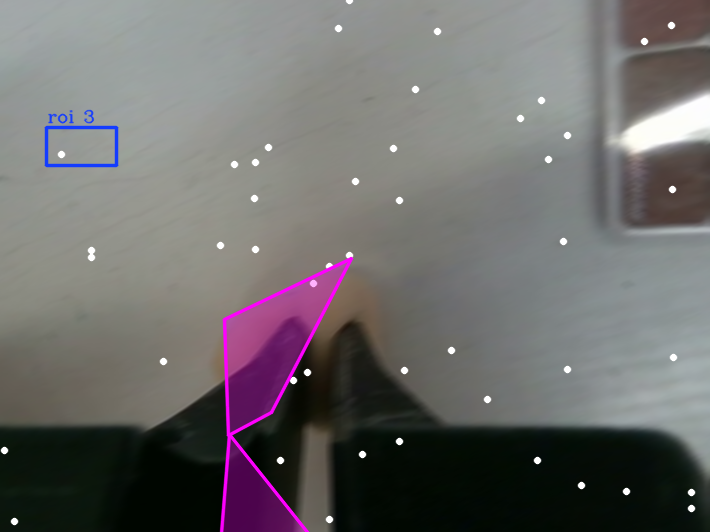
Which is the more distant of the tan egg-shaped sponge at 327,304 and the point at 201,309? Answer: point at 201,309
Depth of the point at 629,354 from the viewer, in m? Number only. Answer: 0.143
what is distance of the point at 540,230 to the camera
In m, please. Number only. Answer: 0.147
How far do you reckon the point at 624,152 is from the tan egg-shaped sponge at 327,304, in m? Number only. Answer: 0.082
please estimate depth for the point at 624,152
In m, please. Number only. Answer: 0.136
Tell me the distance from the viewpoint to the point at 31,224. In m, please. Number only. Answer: 0.206
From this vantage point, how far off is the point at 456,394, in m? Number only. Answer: 0.159
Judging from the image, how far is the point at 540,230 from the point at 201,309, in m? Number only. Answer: 0.107
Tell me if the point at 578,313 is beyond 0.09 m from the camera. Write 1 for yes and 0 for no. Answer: 1
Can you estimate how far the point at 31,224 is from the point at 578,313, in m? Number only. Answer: 0.188
